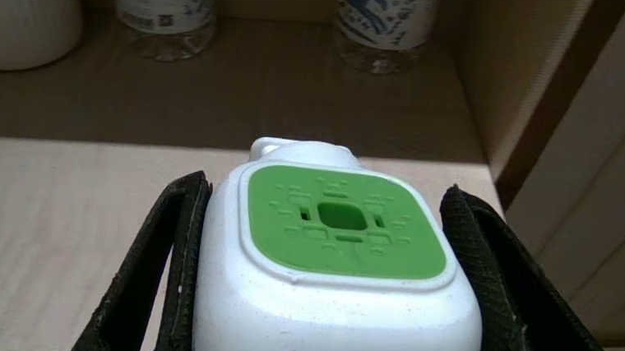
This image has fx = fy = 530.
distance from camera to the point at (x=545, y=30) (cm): 28.3
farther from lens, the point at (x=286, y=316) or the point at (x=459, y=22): point at (x=459, y=22)
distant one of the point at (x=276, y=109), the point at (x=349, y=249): point at (x=276, y=109)
